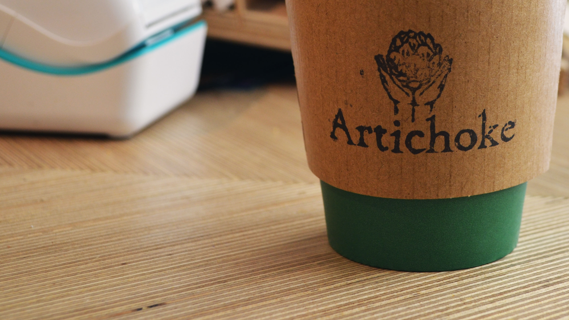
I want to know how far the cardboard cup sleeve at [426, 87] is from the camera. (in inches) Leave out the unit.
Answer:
12.5
